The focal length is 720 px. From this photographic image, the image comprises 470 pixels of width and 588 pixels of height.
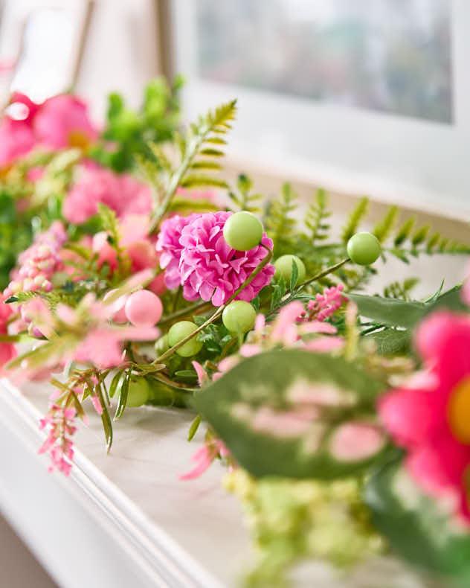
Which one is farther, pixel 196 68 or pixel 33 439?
pixel 196 68

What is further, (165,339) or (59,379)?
(59,379)

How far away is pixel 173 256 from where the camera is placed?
1.53ft

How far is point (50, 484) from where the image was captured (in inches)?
20.7

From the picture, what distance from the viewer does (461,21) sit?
0.66m

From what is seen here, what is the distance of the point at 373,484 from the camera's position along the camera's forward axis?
0.29 meters

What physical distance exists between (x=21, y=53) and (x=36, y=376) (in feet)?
2.47

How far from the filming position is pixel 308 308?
0.44m

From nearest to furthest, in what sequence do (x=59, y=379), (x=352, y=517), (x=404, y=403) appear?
(x=404, y=403)
(x=352, y=517)
(x=59, y=379)

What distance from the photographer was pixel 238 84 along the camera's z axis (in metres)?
1.01

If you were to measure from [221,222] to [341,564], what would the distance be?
22cm

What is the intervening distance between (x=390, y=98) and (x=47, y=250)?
43cm

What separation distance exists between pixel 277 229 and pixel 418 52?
0.92 feet

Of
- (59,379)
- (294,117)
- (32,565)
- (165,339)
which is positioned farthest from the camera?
(294,117)

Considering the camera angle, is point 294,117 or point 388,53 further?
point 294,117

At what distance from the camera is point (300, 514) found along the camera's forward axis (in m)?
0.27

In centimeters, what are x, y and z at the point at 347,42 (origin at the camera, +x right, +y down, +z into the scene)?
(13, -29, 83)

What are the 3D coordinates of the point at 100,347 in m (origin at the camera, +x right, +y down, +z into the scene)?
(-0.06, 0.02, 0.33)

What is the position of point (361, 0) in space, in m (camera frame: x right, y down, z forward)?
(0.14, -0.32, 0.78)

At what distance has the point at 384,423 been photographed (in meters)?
0.26

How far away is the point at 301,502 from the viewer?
27 centimetres

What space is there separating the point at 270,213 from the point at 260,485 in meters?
0.48

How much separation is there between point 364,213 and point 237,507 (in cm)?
30
